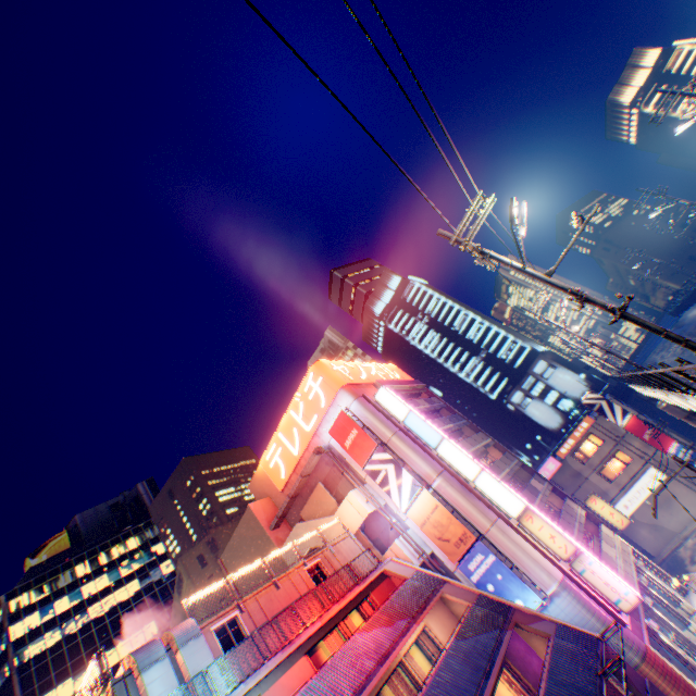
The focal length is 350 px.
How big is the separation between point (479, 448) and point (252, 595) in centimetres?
2344

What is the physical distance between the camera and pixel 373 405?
30000 millimetres

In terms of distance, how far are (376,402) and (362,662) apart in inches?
722

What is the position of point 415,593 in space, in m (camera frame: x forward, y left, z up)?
(19.44, -3.80, -13.70)

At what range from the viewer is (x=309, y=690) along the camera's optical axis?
13406 mm

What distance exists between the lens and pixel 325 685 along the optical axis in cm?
1359

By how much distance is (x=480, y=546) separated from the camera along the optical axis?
73.9ft

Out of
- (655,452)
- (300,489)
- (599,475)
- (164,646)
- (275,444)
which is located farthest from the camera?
(599,475)

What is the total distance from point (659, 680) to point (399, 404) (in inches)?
810

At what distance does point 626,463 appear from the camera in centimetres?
3884

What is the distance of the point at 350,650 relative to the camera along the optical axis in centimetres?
1533

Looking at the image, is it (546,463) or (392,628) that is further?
(546,463)

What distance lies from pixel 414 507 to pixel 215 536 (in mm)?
44057

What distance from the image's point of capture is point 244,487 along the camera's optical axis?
59.7 metres

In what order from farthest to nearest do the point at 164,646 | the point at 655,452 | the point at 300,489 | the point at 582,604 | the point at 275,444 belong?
the point at 655,452, the point at 275,444, the point at 300,489, the point at 582,604, the point at 164,646

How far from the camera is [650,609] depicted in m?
23.1

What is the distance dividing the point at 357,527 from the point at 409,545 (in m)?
3.91

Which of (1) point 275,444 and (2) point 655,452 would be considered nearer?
(1) point 275,444

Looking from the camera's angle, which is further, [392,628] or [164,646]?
[392,628]

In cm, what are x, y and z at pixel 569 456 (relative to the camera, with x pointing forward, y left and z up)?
(4191, -2665, -1303)

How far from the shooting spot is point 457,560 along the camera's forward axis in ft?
79.3

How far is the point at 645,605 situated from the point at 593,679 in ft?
45.4

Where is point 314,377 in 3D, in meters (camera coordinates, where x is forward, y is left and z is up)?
(32.75, 3.12, -2.81)
